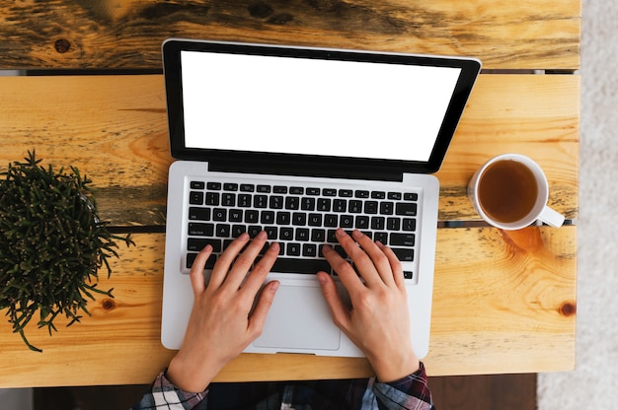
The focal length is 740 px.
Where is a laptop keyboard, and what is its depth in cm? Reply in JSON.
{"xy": [298, 220], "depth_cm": 85.5}
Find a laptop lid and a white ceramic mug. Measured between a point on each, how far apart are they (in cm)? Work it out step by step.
Laptop lid: pixel (314, 107), depth ≈ 79.9 cm
White ceramic mug: pixel (512, 193), depth ≈ 86.6 cm
Offset in the image plane ≈ 24.9 cm
Depth offset = 86.6 - 79.9 = 6.7 cm
Straight-line distance = √(offset in the image plane² + depth offset²) = √(24.9² + 6.7²) = 25.8 cm
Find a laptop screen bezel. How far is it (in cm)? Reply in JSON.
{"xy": [310, 161], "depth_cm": 84.2}
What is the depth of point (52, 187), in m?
0.731
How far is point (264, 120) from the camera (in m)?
0.810
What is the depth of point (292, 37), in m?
0.871
